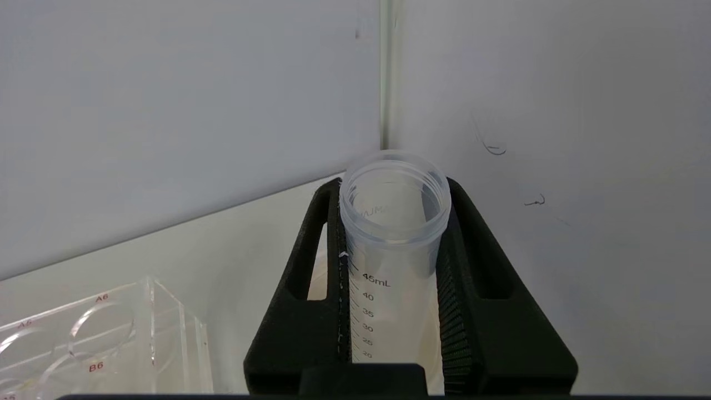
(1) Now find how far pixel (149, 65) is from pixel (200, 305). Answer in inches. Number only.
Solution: 6.3
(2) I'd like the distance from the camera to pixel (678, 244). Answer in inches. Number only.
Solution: 4.7
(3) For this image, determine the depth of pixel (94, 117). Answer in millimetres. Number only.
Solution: 221
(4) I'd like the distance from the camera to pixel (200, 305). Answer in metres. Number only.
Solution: 0.256
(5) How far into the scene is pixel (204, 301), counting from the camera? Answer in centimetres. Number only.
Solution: 25.8
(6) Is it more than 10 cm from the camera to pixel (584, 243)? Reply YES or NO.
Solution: YES
